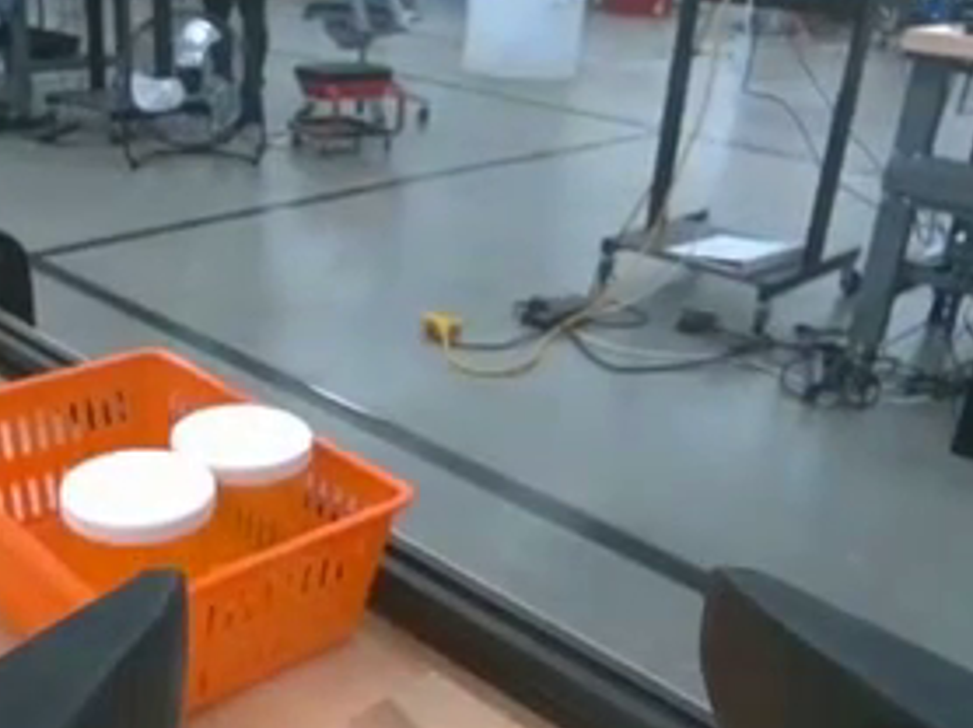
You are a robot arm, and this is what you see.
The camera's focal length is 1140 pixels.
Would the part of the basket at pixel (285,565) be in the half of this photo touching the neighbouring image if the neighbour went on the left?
Yes
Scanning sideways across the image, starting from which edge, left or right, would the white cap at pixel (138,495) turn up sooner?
Left
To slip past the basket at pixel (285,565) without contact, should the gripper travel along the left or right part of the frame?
Right
